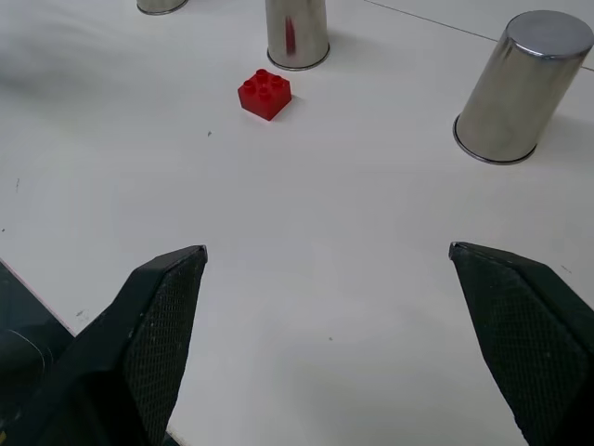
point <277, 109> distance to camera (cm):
30.2
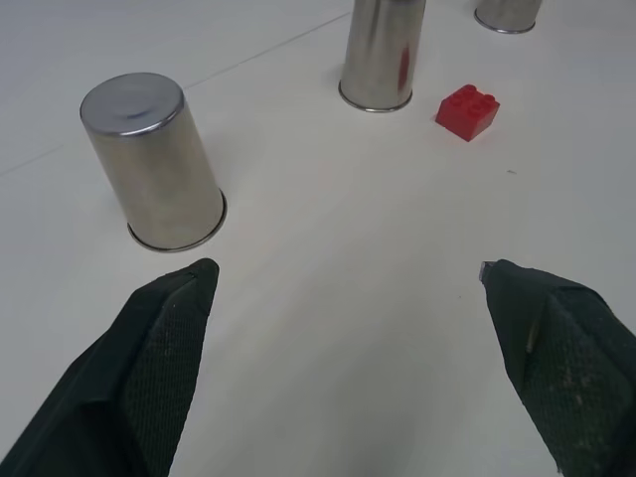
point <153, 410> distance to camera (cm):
6.5
